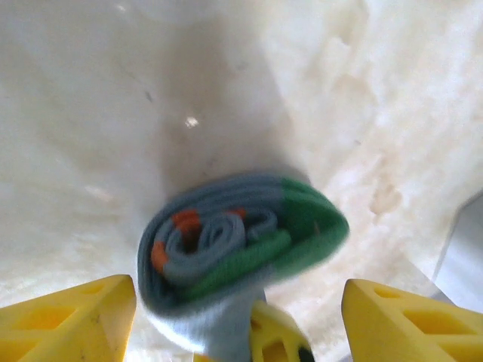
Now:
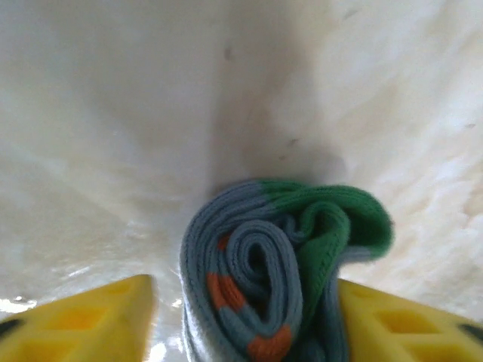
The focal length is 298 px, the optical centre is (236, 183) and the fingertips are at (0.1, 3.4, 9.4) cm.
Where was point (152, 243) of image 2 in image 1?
[96, 253]
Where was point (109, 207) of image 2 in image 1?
[54, 222]
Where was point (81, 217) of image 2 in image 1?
[28, 233]
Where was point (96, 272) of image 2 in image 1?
[44, 282]
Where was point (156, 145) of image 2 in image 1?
[95, 168]
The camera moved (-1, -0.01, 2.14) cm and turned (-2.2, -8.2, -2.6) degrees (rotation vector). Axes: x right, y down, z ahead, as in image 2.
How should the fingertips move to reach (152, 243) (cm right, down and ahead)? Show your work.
Match in image 1: (96, 253)
Lens distortion: small
Corrected for the turn = (96, 253) rotated by (2.2, 8.2, 2.6) degrees = (143, 232)
Parallax in y = 232 - 243 = -11 px
Pixels from centre = 232 - 183 = 49 px
Depth = (focal length × move down - pixels from centre × move ahead) / parallax = (298 × (-0.01) - 49 × 2.14) / (-11) = (-2.98 - 104.86) / (-11) = -107.84 / (-11) = 9.8 cm
Right of the camera = (x - centre x) × depth / focal length = (152 - 236) × 9.8 / 298 = -2.8 cm
Down from the camera = (y - centre y) × depth / focal length = (243 - 183) × 9.8 / 298 = 2.0 cm
Offset = (right, down, depth) - fingertips = (-2.8, 2.0, 9.8) - (0.1, 3.4, 9.4) = (-2.9, -1.4, 0.4) cm
Between the fingers? maybe
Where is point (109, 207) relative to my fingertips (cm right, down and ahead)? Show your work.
Match in image 1: (54, 222)
Lens distortion: small
Corrected for the turn = (54, 222) rotated by (2.2, 8.2, 2.6) degrees = (108, 201)
Parallax in y = 201 - 207 = -6 px, too small to triangulate
Depth ≈ 8.6 cm
Right of the camera = (x - centre x) × depth / focal length = (109 - 236) × 8.6 / 298 = -3.7 cm
Down from the camera = (y - centre y) × depth / focal length = (207 - 183) × 8.6 / 298 = 0.7 cm
Offset = (right, down, depth) - fingertips = (-3.7, 0.7, 8.6) - (0.1, 3.4, 9.4) = (-3.8, -2.7, -0.8) cm
Between the fingers? no
